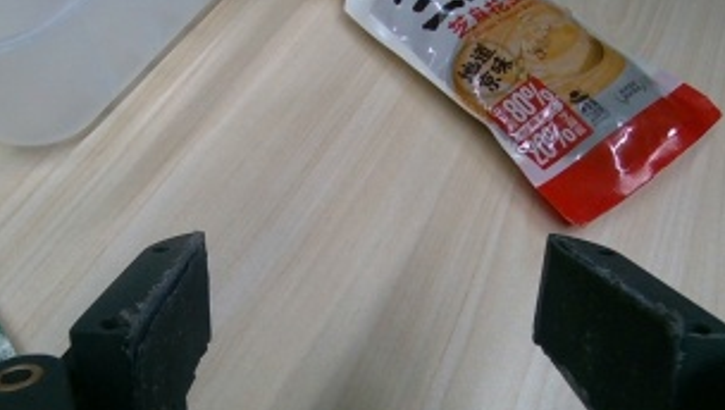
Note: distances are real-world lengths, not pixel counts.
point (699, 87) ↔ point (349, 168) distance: 16 cm
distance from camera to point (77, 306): 14 cm
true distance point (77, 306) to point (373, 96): 13 cm
